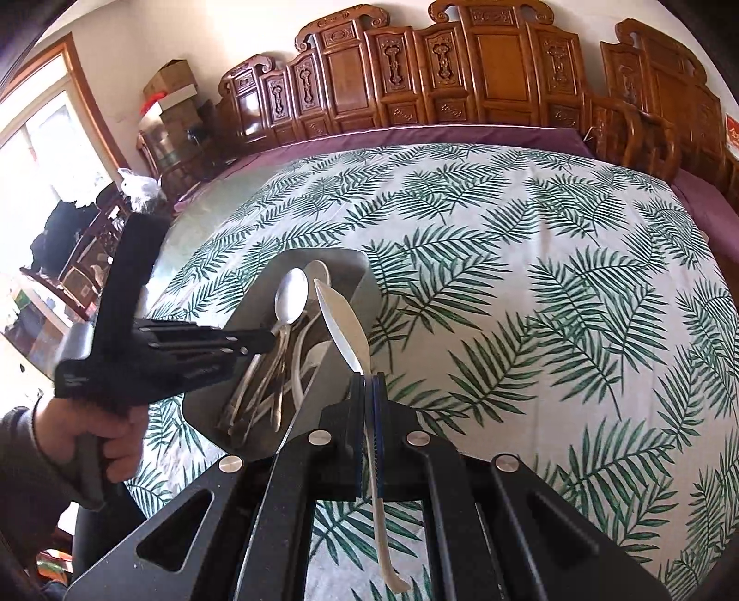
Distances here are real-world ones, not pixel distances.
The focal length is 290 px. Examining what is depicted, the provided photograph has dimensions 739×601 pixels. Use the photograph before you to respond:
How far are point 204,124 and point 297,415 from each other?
2.093m

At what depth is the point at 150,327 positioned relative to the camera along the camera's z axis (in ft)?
0.562

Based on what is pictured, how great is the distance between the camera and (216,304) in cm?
37.2

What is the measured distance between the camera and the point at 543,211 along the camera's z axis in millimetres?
316

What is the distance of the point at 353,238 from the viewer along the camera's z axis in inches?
14.80

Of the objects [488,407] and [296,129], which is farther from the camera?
[296,129]

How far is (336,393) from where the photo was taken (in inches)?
8.63

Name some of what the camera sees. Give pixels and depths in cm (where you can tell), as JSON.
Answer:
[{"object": "window", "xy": [65, 152]}, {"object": "white spoon", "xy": [344, 328], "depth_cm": 14.4}, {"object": "purple cover", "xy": [462, 134], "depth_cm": 83.2}]

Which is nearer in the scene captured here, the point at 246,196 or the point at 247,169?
the point at 246,196

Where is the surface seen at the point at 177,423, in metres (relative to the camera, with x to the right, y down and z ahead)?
(-0.221, 0.129, 0.257)

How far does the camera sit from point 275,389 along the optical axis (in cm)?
24.4

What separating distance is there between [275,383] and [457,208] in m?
0.317

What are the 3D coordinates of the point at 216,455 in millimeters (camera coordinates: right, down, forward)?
(-147, 139, 224)

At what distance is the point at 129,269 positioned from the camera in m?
0.107

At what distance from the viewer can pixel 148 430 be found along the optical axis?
0.848 ft

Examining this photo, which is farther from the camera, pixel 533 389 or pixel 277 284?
pixel 277 284

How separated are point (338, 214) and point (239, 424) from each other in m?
0.335

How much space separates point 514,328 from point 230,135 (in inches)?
81.33
